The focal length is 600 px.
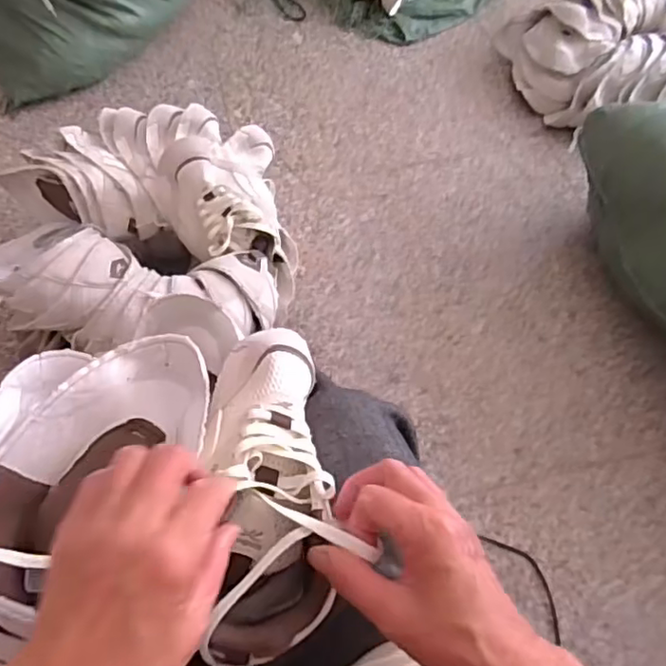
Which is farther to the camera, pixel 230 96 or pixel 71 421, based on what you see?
pixel 230 96

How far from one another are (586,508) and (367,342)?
40.0 cm

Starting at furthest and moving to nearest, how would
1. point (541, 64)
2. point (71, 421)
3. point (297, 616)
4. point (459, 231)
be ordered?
point (541, 64)
point (459, 231)
point (71, 421)
point (297, 616)

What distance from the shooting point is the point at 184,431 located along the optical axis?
1.291 feet

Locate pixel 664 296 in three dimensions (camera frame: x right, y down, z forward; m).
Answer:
(0.488, -0.057, 0.943)

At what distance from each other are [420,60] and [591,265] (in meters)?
0.584

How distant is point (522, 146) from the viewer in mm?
1231

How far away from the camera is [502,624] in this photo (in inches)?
12.68

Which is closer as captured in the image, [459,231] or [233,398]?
[233,398]

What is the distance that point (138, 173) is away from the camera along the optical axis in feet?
2.621

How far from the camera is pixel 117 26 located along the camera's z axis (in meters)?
1.124

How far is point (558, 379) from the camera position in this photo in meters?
1.018

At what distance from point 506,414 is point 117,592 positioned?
2.650 feet

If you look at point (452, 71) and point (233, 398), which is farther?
point (452, 71)

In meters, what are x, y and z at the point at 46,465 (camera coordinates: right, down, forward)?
(-0.203, 0.094, 0.408)

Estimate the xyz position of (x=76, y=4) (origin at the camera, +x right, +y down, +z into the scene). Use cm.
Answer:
(-47.9, -61.5, 104.1)

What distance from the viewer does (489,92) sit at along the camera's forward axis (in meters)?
1.283

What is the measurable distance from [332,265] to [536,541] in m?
0.529

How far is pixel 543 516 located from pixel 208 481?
728 mm

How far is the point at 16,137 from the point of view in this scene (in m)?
1.116

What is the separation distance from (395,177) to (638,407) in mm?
573

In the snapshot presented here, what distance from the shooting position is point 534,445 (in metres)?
0.957

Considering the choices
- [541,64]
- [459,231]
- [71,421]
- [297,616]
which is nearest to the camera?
[297,616]
